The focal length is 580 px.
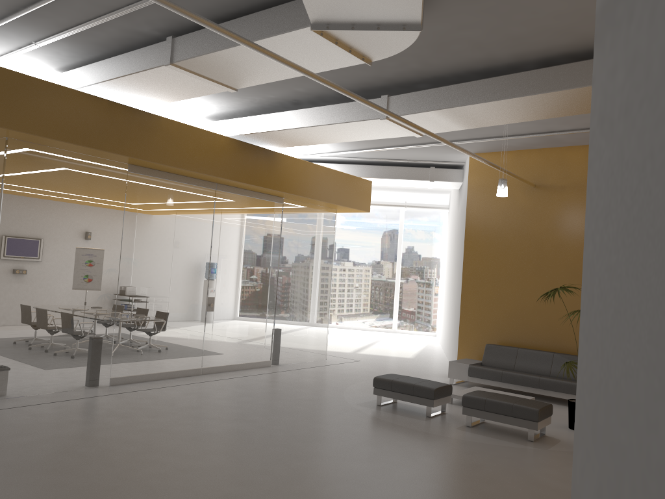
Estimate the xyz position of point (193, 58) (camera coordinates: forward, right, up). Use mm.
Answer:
(6298, -1523, 2092)

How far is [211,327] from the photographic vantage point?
994cm

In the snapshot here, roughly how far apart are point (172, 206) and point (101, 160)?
137cm

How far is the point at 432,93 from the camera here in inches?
291

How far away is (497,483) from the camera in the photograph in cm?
543

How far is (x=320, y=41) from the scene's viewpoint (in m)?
5.61

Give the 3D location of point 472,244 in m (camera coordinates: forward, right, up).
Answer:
(11.55, 2.81, 0.10)

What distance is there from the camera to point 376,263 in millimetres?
19936

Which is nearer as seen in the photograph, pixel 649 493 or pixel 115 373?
pixel 649 493

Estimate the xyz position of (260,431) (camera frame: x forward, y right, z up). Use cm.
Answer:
(664, -83, -209)

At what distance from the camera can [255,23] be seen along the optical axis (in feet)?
18.8

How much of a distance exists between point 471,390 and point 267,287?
13.8 feet

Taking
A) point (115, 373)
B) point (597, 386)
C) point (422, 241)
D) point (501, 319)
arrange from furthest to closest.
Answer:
point (422, 241), point (501, 319), point (115, 373), point (597, 386)

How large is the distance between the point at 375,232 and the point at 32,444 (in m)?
15.3

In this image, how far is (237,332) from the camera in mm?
10423

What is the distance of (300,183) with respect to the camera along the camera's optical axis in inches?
429

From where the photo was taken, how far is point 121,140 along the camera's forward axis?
26.0 feet

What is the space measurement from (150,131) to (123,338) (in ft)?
10.1

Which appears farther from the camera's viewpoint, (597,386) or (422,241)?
(422,241)

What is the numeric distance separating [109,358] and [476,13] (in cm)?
668

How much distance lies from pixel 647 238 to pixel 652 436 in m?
0.88

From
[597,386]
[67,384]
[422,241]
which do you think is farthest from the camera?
[422,241]

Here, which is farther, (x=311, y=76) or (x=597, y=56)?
(x=311, y=76)
